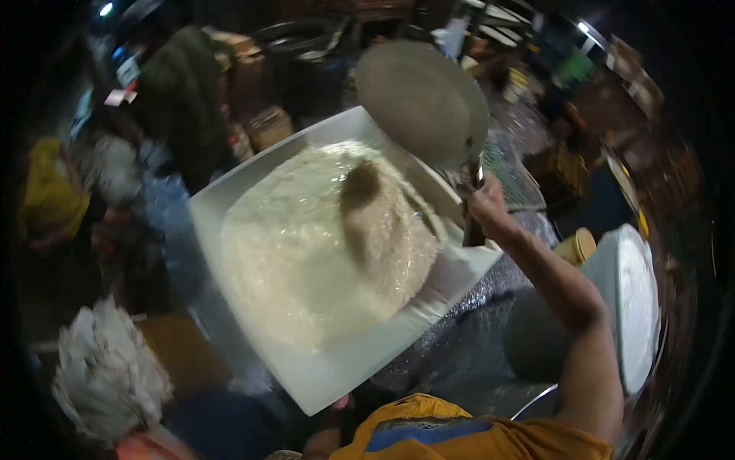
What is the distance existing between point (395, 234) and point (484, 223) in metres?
0.239

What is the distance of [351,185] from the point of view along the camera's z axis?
55.5 cm

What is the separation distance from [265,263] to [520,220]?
87.26 inches

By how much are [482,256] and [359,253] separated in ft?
0.917

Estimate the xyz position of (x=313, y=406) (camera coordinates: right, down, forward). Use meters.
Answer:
(-0.105, 0.315, 0.340)

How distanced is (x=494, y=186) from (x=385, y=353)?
1.168 ft

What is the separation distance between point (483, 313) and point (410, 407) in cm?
134.5

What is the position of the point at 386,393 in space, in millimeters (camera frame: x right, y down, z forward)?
(94, 929, 1149)

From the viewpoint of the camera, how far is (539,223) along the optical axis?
1.931m

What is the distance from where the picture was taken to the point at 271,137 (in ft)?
4.925

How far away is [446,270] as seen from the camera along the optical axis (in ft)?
1.667

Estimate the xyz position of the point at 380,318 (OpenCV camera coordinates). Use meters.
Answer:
(0.021, 0.175, 0.472)

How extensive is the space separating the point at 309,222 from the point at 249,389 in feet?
4.225

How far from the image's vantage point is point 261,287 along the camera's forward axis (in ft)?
1.505

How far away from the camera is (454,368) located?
1300mm

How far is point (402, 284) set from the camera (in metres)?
0.507

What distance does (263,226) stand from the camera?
508mm

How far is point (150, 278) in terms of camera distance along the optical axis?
1.211 m
